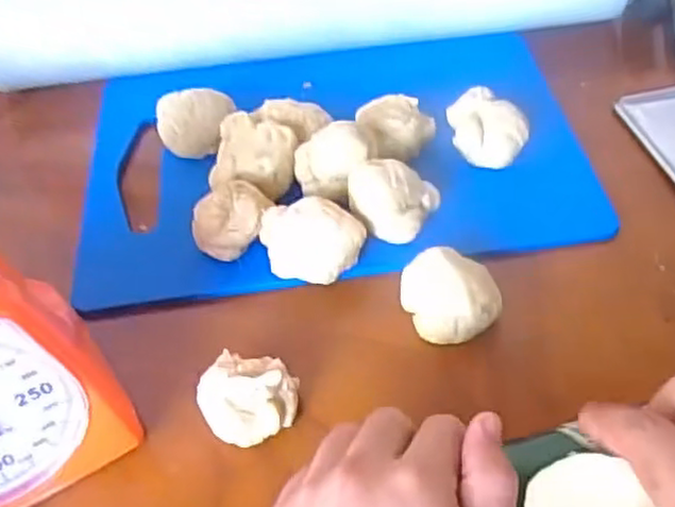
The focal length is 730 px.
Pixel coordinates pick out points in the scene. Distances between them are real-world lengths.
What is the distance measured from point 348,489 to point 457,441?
5.0cm

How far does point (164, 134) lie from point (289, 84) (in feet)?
0.377

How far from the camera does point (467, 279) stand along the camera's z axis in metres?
0.388

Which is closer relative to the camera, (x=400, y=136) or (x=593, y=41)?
(x=400, y=136)

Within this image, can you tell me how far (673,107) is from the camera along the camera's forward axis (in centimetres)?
52.0

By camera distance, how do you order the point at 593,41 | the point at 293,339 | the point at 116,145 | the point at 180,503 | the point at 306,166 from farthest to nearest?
1. the point at 593,41
2. the point at 116,145
3. the point at 306,166
4. the point at 293,339
5. the point at 180,503

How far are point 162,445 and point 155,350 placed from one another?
0.191 feet

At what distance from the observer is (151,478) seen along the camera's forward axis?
1.211 feet

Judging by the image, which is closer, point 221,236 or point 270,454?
point 270,454

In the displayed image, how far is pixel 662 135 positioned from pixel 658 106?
32mm

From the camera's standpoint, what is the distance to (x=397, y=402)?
389mm

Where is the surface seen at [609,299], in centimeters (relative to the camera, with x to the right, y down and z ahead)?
(16.0, 2.7, 41.6)

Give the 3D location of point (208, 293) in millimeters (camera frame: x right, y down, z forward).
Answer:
(-75, 24, 436)

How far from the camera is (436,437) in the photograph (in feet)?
0.955

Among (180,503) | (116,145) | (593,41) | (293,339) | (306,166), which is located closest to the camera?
(180,503)

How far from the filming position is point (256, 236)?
0.445 metres

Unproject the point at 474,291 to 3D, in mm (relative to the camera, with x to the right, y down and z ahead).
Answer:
(74, 21, 387)

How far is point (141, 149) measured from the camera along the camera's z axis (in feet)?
1.755

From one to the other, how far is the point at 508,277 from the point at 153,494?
233mm

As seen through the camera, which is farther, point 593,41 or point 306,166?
point 593,41

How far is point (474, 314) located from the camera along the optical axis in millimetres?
387

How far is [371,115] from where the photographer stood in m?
0.487

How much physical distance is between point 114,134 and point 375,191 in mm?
219
